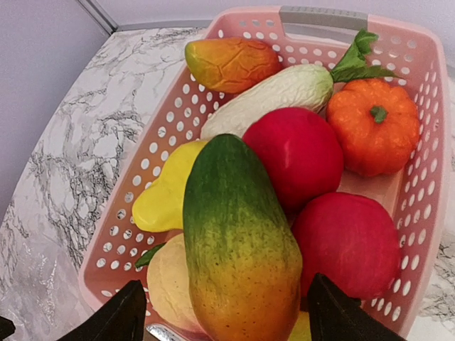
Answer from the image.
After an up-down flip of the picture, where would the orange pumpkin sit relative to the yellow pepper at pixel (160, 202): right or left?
right
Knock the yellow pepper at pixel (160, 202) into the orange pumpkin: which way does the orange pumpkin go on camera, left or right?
right
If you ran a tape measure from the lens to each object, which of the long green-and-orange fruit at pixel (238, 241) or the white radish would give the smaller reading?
the long green-and-orange fruit
